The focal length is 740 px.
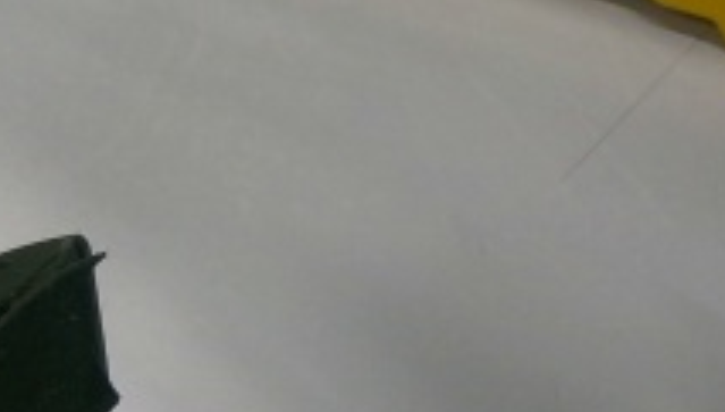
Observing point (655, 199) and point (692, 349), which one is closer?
point (692, 349)

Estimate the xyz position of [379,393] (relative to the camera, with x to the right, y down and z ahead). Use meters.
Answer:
(0.003, 0.036, 0.143)

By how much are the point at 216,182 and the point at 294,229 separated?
0.03m

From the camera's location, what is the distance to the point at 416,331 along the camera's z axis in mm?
151

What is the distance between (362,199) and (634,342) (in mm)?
72

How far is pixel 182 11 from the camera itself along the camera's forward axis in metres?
0.26

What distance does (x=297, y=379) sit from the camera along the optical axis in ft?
0.48

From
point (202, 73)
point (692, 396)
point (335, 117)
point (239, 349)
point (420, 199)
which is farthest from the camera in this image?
point (202, 73)

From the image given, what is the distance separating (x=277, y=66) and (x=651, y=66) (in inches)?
4.24

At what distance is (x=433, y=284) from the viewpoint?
0.16 meters

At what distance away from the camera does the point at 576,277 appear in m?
0.15

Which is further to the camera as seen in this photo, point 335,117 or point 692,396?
point 335,117

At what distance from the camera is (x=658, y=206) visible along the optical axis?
6.48 inches

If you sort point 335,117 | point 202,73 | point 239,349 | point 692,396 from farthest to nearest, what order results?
point 202,73
point 335,117
point 239,349
point 692,396

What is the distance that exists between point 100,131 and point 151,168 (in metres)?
0.03

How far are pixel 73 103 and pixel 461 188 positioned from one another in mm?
124

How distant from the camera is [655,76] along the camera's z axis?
196mm

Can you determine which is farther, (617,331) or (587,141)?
(587,141)

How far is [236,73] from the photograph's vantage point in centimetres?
22.7

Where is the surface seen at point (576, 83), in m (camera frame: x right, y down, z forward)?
(0.058, -0.033, 0.199)

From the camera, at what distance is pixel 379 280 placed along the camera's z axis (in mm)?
162

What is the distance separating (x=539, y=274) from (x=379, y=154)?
0.183 feet

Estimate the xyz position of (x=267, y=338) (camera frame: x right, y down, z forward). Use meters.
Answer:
(-0.020, 0.028, 0.156)
